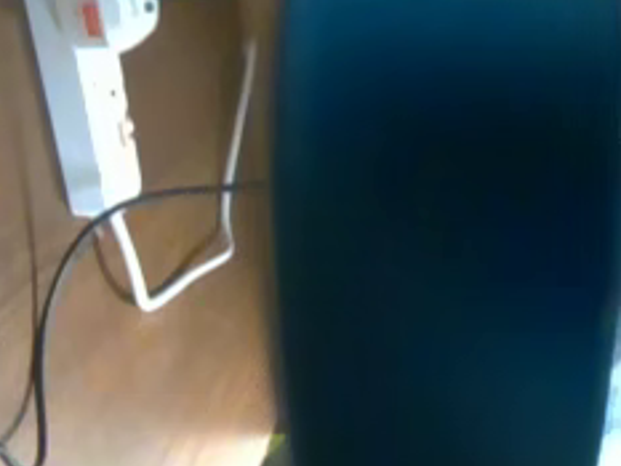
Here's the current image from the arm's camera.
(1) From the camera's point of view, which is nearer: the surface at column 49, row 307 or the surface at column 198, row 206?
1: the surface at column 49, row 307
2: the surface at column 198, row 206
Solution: 1
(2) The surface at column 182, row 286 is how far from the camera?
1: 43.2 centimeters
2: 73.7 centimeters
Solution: 2
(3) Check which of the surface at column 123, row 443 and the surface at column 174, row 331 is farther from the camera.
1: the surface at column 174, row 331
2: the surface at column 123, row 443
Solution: 1
